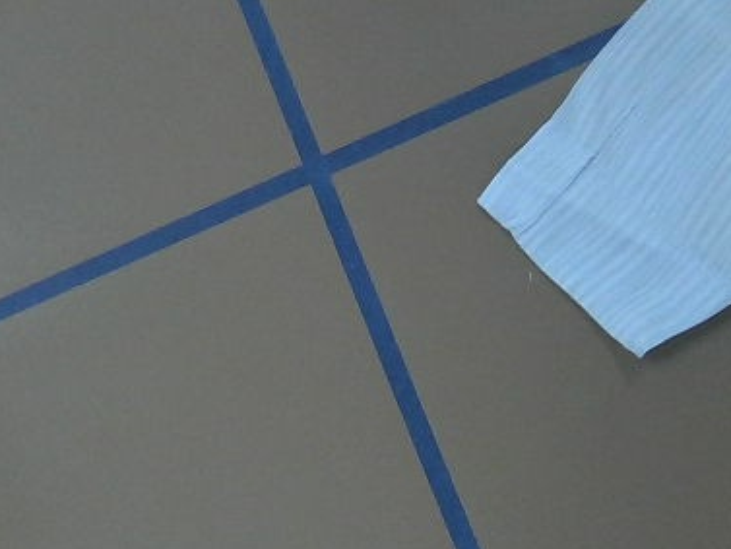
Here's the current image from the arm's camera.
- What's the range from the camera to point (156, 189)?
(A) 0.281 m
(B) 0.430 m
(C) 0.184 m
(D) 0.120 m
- B
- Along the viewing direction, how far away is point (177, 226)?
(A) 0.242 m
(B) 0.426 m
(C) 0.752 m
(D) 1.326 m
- B
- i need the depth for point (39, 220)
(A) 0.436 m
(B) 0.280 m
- A
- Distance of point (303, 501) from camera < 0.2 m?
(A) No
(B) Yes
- A
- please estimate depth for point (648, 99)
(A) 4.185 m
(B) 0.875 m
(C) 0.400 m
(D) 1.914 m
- C
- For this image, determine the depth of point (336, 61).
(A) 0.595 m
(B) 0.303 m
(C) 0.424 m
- C
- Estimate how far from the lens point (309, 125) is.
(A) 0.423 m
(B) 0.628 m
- A
